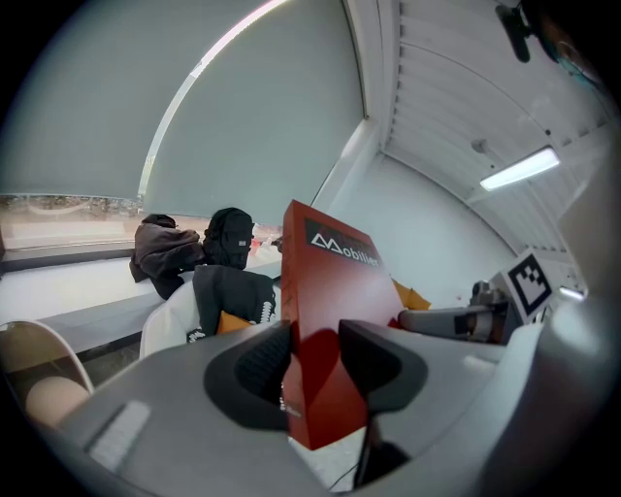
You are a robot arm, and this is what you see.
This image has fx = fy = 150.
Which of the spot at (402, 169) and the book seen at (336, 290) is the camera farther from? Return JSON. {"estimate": "spot at (402, 169)"}
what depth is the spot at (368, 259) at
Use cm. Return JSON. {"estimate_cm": 16.8}
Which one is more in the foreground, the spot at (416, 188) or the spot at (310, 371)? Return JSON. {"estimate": "spot at (310, 371)"}
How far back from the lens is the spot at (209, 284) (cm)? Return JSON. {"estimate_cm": 60.2}
